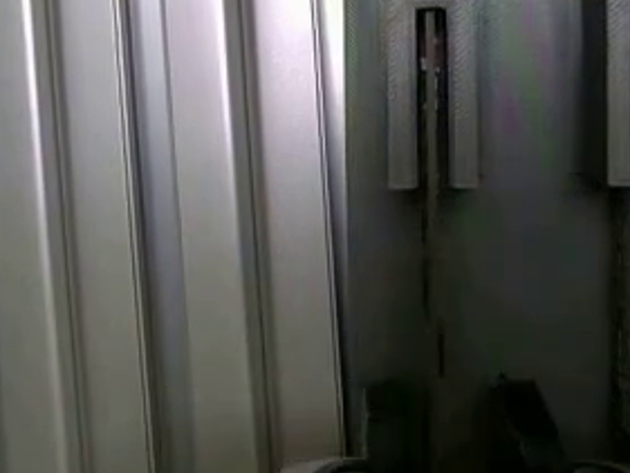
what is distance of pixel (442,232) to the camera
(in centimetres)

I'd say 16.9cm.

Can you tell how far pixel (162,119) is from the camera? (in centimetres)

Pixel (162,119) sits about 18.4cm away.

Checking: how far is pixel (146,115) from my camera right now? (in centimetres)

Close to 18.4cm.

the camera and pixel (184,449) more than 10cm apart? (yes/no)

Yes.

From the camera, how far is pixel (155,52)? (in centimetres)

That's 18.2cm.

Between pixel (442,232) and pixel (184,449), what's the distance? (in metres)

They're about 0.073m apart.

